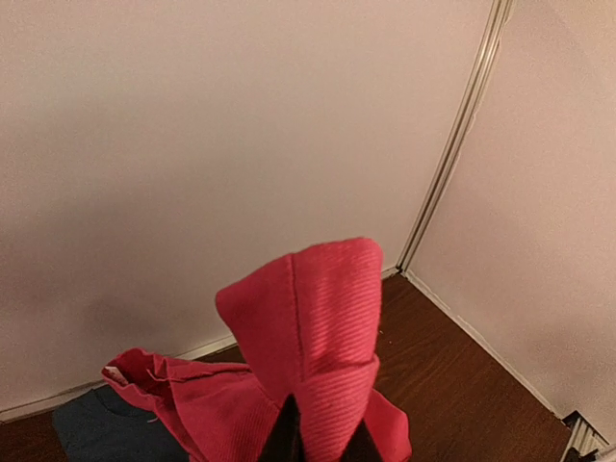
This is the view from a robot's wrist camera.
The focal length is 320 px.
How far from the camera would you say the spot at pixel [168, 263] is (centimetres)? That's 47.1 cm.
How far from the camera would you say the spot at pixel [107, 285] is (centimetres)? That's 41.6 cm.
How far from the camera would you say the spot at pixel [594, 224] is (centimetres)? That's 52.2 cm.
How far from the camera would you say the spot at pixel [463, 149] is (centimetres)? That's 75.4 cm.
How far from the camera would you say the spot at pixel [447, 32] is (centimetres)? That's 52.3 cm.
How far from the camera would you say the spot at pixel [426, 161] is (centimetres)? That's 75.3 cm.
